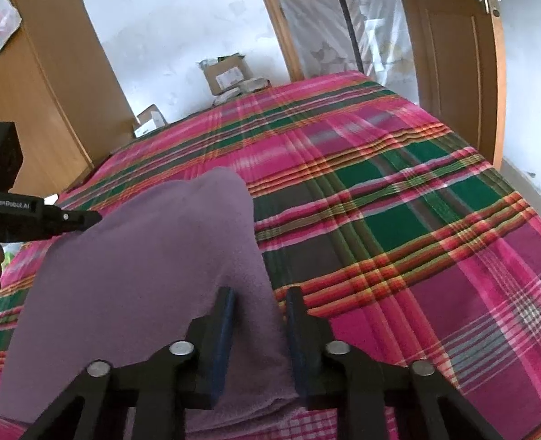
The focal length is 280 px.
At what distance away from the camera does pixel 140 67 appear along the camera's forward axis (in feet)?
4.30

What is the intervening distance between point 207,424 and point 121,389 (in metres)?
0.05

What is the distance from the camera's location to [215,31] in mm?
1206

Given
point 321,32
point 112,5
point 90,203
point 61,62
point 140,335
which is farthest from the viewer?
point 321,32

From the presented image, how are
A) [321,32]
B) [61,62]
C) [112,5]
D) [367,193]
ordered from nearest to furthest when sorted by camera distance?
[367,193] < [61,62] < [112,5] < [321,32]

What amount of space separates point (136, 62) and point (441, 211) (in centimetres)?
169.2

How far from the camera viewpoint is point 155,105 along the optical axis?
1.47 m

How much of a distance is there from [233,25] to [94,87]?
799 mm

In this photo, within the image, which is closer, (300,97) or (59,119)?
(300,97)

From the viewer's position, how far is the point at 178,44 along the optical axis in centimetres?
124.4

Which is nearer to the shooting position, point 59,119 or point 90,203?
point 90,203

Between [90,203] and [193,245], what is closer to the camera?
[193,245]

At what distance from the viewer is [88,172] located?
1.918 ft

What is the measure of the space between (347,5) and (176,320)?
74.38 inches

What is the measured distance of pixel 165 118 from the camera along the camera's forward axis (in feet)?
5.02

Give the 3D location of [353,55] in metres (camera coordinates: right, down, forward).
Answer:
(0.543, -1.066, 1.524)

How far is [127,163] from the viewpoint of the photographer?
1.734 feet

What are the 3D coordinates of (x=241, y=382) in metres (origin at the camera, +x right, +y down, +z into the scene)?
(-0.011, 0.063, 0.095)

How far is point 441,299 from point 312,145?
0.23 meters

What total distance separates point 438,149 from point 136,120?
169.8 cm

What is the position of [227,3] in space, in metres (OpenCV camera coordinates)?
(-0.215, -1.123, 1.105)

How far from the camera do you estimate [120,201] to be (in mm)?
378

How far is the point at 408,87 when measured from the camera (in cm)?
164.0
